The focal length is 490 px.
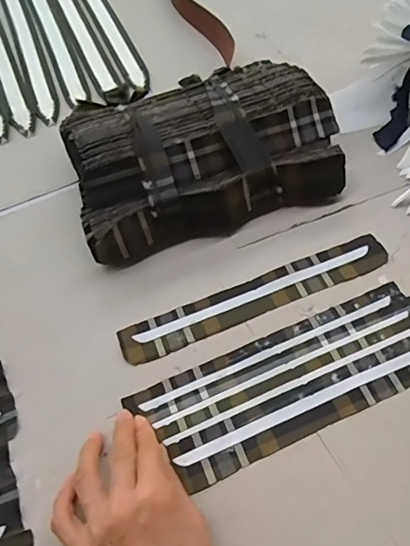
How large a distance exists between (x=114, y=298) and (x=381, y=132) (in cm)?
36.1

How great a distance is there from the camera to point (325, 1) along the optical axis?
2.509 ft

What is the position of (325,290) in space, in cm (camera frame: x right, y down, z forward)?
(11.3, 1.7, 44.7)

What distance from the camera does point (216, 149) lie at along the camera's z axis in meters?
0.492

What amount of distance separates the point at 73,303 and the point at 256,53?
17.43 inches

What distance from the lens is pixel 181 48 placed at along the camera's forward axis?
27.78 inches

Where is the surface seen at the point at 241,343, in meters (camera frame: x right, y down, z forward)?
(0.033, 0.062, 0.426)

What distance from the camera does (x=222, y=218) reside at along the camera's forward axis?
1.597 feet

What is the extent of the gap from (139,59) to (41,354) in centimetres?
45.4

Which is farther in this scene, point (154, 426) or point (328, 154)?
point (328, 154)

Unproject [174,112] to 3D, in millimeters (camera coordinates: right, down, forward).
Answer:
(-30, -166, 514)

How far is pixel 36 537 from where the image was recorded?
13.92 inches

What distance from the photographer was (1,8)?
83.2cm

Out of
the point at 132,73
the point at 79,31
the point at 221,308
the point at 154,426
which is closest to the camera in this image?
the point at 154,426

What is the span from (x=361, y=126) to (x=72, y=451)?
48.1 centimetres

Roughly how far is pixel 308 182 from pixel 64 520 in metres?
0.368

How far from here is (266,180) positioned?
1.617ft

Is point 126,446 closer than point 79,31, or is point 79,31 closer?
point 126,446

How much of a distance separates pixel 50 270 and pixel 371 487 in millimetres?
349

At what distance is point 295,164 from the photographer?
0.490 m

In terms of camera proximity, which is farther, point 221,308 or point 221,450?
point 221,308

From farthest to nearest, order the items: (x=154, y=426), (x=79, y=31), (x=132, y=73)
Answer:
(x=79, y=31) > (x=132, y=73) > (x=154, y=426)

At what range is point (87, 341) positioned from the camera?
0.446m
